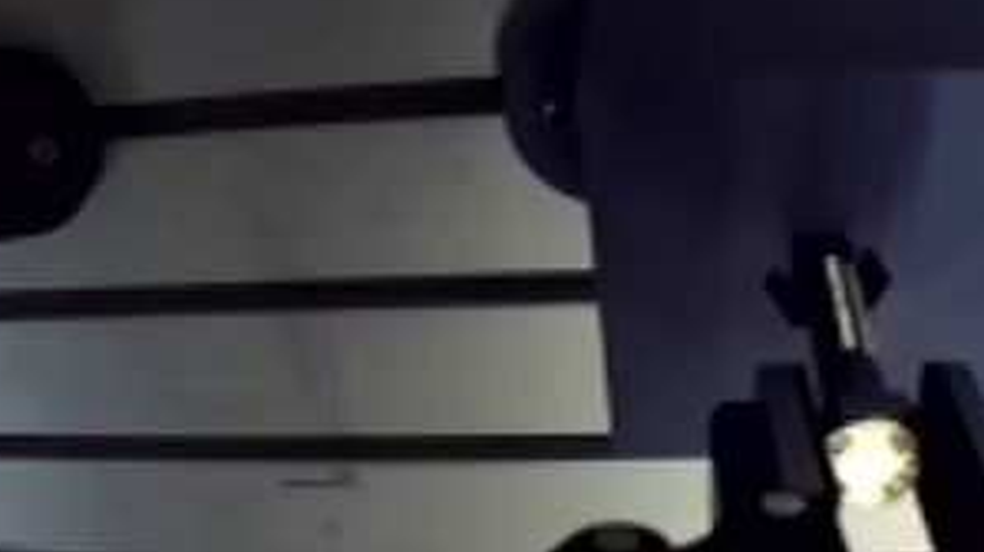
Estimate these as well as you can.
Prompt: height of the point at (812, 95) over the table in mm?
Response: approximately 69 mm

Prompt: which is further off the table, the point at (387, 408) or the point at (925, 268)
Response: the point at (925, 268)

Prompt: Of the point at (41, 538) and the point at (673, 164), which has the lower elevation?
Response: the point at (41, 538)

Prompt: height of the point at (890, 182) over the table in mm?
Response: approximately 70 mm

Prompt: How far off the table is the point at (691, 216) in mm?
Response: approximately 70 mm

